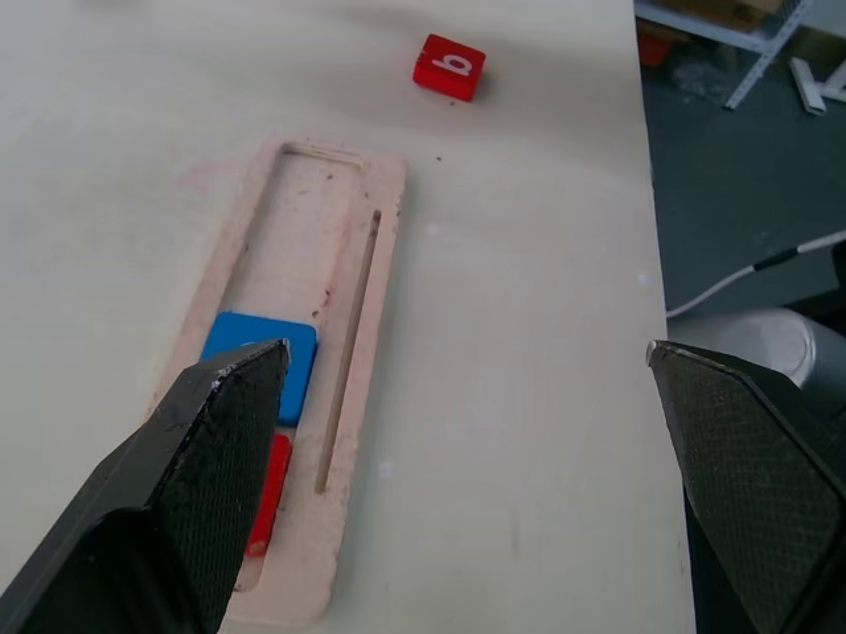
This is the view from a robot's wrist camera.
The breadth of the red block at (447, 69) is about 1.2 inches.
